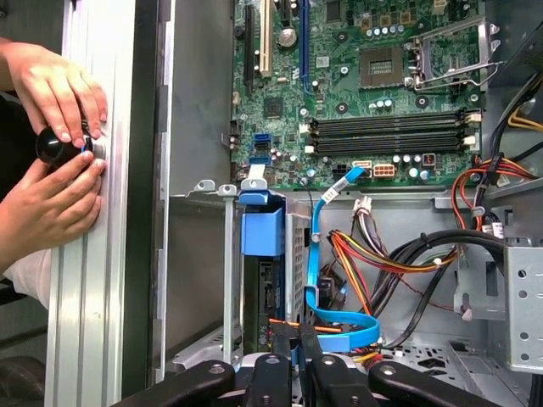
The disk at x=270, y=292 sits 21.0 cm from the camera.
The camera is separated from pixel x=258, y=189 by 20.9 cm.
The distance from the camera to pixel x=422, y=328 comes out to 32.2 cm.
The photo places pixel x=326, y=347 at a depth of 15.7 cm.
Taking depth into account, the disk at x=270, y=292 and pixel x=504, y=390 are 18.0 cm apart.
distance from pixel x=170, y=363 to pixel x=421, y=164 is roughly 26.9 cm
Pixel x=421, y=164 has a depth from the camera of 31.4 cm.
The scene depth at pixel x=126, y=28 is 44.4 cm.
